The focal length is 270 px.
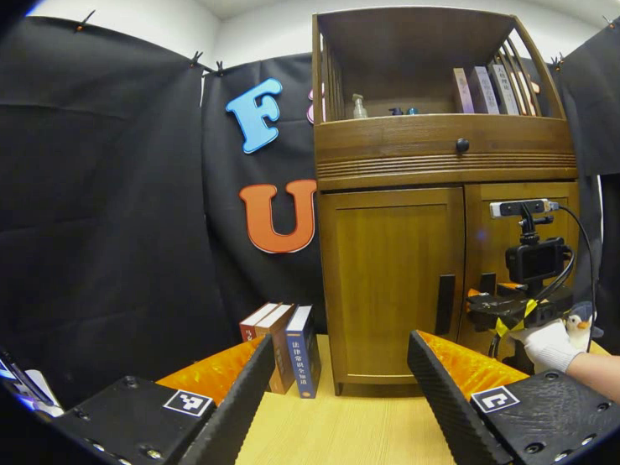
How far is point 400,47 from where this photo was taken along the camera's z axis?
58.1cm

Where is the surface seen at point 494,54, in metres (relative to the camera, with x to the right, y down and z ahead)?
(0.553, -0.632, 0.506)

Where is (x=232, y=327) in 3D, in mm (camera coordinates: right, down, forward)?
(-351, 477, 1091)

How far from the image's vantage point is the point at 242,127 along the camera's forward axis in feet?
3.273

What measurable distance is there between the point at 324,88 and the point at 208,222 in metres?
0.767

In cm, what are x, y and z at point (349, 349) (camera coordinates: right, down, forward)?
(8.2, 30.4, 55.5)

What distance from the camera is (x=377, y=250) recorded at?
49.3 cm

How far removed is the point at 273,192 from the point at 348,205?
559 millimetres

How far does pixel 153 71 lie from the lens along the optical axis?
2.345 feet

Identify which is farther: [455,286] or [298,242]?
[298,242]

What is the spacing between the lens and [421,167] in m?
0.432

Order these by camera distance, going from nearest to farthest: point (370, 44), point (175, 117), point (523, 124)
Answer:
point (523, 124)
point (370, 44)
point (175, 117)

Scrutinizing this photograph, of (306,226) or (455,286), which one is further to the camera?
(306,226)

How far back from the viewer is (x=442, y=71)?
669mm

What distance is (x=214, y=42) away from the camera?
1.100 meters

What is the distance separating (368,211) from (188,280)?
2.461 ft

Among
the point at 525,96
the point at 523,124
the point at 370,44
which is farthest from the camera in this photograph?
the point at 370,44

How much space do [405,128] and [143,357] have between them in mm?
1038

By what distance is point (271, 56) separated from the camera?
0.967 m

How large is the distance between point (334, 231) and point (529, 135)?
45.3 centimetres

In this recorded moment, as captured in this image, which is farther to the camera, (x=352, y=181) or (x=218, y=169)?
(x=218, y=169)

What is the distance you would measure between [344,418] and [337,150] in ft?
2.230

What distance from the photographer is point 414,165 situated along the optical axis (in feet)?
1.429
